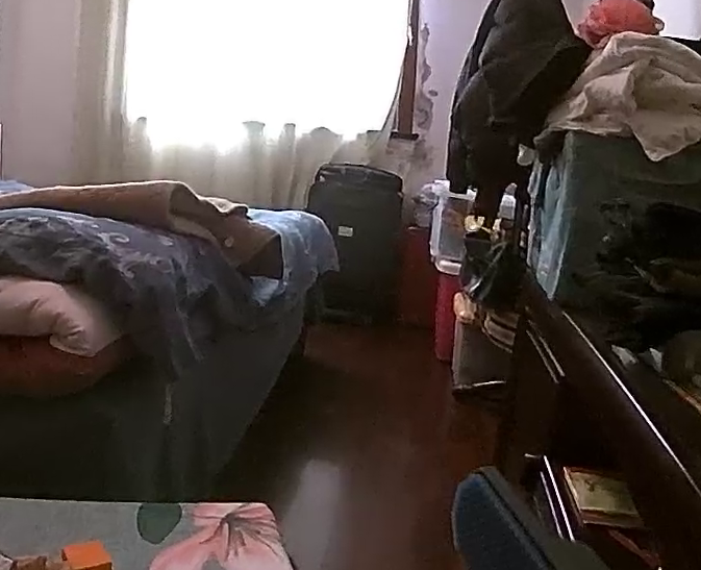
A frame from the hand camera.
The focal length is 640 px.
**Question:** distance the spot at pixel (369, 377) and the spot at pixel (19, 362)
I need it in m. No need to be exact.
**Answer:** 1.9 meters

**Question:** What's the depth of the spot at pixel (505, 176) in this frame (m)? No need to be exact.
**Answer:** 1.9 meters

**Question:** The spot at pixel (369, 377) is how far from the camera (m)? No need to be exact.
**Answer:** 2.6 meters

